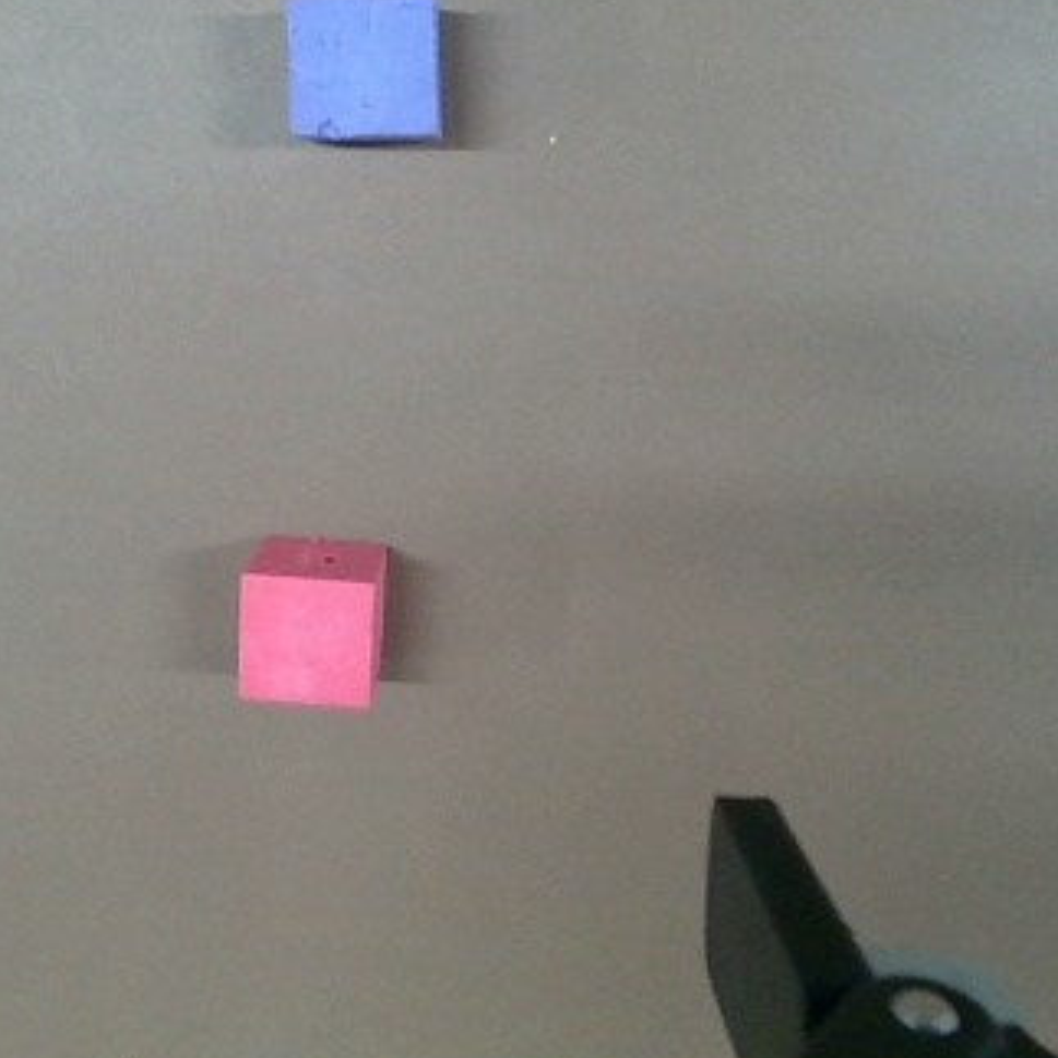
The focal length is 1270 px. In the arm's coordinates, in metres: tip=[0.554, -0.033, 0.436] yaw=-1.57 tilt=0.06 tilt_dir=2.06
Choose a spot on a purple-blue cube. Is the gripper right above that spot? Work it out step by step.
Purple-blue cube: at (365, 47)
Going straight down, the gripper lands at: (448, 408)
Gap right in the picture: about -0.029 m
Gap up in the picture: about 0.159 m
Picture right, in the arm's axes = (cos(yaw), sin(yaw)) = (cos(-1.57), sin(-1.57)) = (0.001, -1.000)
Picture up, in the arm's axes = (-sin(yaw), cos(yaw)) = (1.000, 0.001)
Move = gap right * picture right + gap up * picture up = -0.029 * (0.001, -1.000) + 0.159 * (1.000, 0.001) = (0.159, 0.029) m
New position = tip + move = (0.554, -0.033) + (0.159, 0.029) = (0.713, -0.004) m
Distance to move = sqrt(0.159^2 + 0.029^2) = 0.162 m
Lined up (within 0.02 m)? 0.162 >= 0.02, so no
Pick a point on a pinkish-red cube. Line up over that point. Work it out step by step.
Pinkish-red cube: at (309, 587)
Going straight down, the gripper lands at: (448, 408)
Gap right in the picture: about -0.061 m
Gap up in the picture: about -0.071 m
Picture right, in the arm's axes = (cos(yaw), sin(yaw)) = (cos(-1.57), sin(-1.57)) = (0.001, -1.000)
Picture up, in the arm's axes = (-sin(yaw), cos(yaw)) = (1.000, 0.001)
Move = gap right * picture right + gap up * picture up = -0.061 * (0.001, -1.000) + (-0.071) * (1.000, 0.001) = (-0.071, 0.061) m
New position = tip + move = (0.554, -0.033) + (-0.071, 0.061) = (0.483, 0.028) m
Distance to move = sqrt((-0.071)^2 + 0.061^2) = 0.094 m
Lined up before moving (within 0.02 m)? 0.094 >= 0.02, so no
